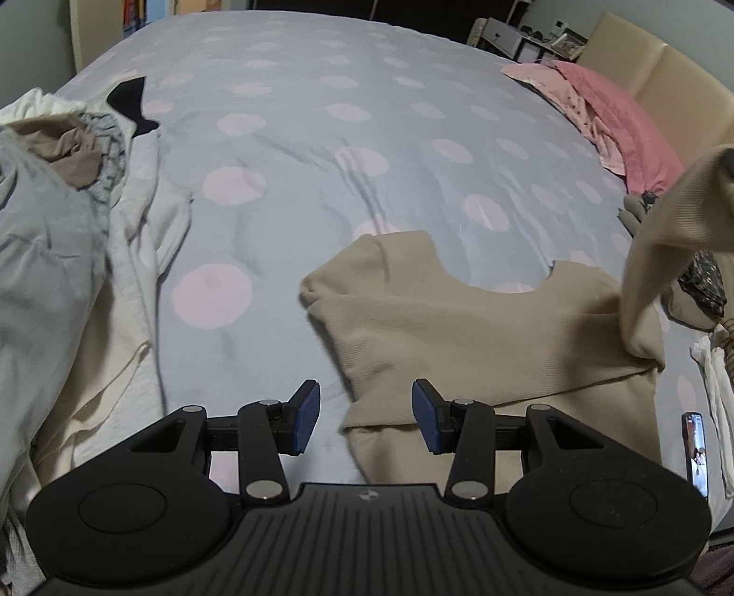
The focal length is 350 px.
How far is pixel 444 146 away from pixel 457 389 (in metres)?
0.40

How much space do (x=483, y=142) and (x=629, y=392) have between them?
45.8cm

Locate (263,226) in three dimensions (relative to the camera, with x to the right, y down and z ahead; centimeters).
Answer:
(-9.9, -6.9, 32.1)

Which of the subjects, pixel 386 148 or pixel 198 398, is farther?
pixel 386 148

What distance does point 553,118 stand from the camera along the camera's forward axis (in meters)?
0.79

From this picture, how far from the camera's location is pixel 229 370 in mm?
237

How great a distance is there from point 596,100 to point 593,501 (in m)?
1.15

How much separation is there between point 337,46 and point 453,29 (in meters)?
1.26

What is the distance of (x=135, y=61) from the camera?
0.52m

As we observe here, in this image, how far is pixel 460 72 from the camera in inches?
31.26

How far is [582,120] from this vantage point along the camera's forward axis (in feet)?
2.63

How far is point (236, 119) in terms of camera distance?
0.42 metres

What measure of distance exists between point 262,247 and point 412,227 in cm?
15.9

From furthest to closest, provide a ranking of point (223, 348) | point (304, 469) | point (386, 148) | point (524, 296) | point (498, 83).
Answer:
1. point (498, 83)
2. point (386, 148)
3. point (524, 296)
4. point (223, 348)
5. point (304, 469)

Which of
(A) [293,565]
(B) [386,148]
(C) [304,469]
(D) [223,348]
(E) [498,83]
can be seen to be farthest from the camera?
(E) [498,83]

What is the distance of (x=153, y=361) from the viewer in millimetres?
205

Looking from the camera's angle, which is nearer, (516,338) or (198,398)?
(198,398)

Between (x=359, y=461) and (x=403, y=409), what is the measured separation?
0.05 m

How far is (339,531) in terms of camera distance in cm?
4.9

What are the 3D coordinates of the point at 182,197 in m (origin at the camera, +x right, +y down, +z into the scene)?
(-0.178, -0.098, 0.296)

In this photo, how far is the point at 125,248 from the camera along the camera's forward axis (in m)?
0.22

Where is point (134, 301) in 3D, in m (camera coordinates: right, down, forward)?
(-0.166, 0.001, 0.211)

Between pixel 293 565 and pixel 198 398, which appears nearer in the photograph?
pixel 293 565
